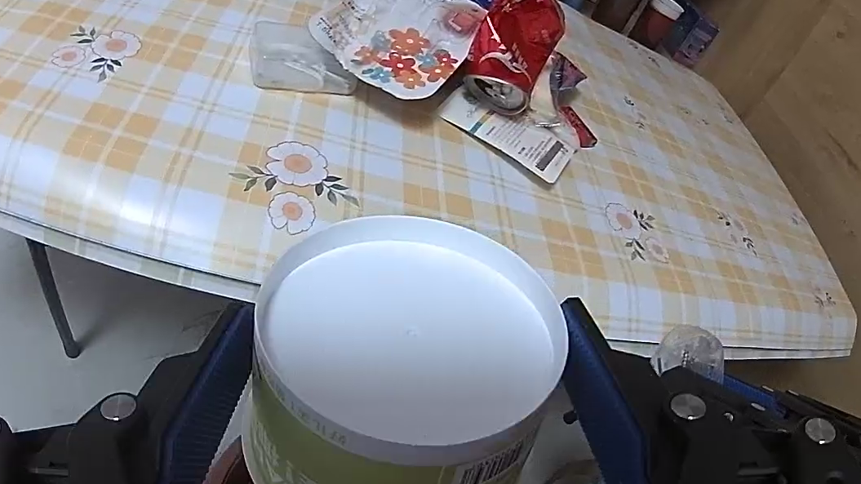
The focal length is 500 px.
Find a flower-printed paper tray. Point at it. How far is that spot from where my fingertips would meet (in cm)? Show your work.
Where the fingertips would meet: pixel (399, 304), depth: about 13.1 cm
Flower-printed paper tray: pixel (397, 34), depth: about 37.8 cm
Forward = object depth - fingertip depth = 37.8 - 13.1 = 24.7 cm
Right of the fingertips: about -0.3 cm
Down from the fingertips: about -14.2 cm
Total distance = sqrt(forward^2 + right^2 + down^2) = sqrt(24.7^2 + (-0.3)^2 + (-14.2)^2) = 28.5 cm
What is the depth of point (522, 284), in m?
0.118
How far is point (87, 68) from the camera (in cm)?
29.2
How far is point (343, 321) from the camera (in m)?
0.107
